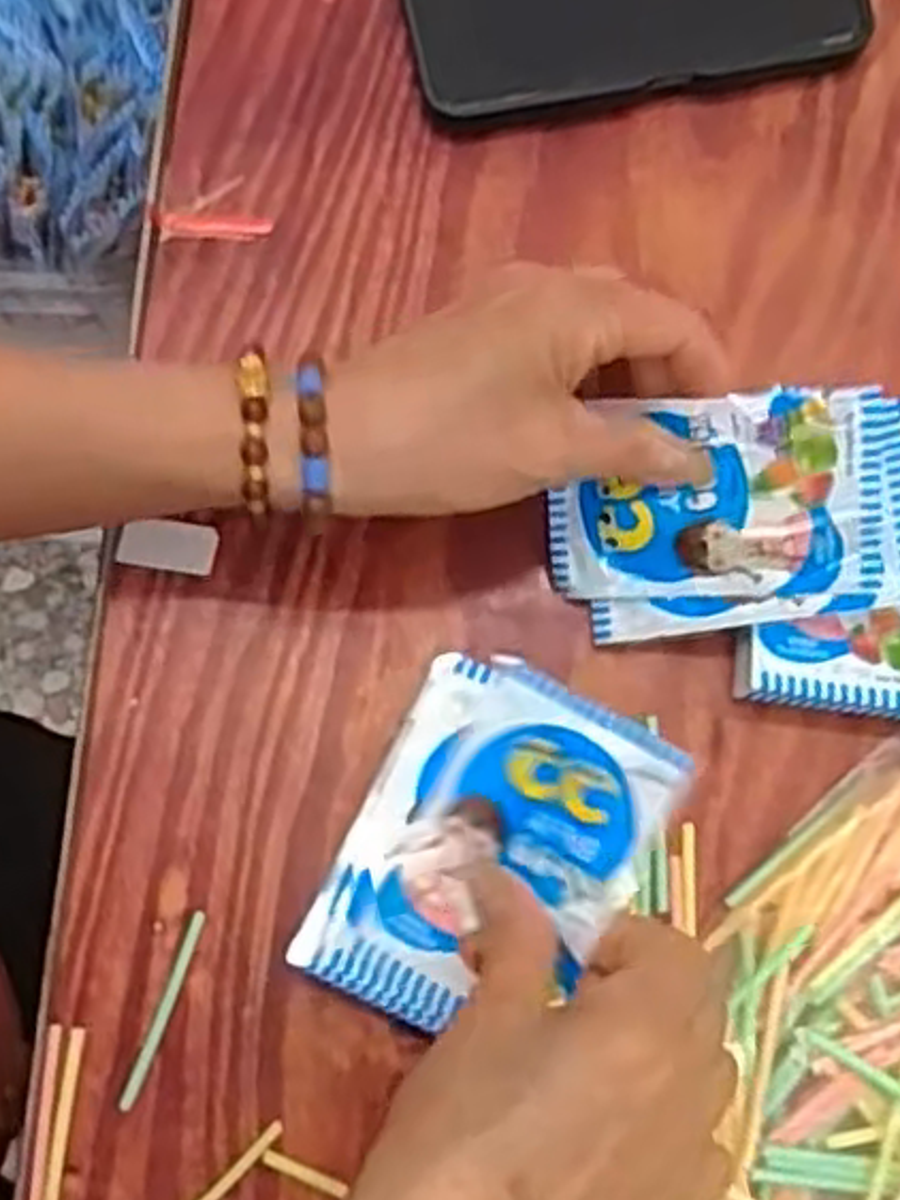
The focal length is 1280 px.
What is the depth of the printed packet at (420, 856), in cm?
39.3
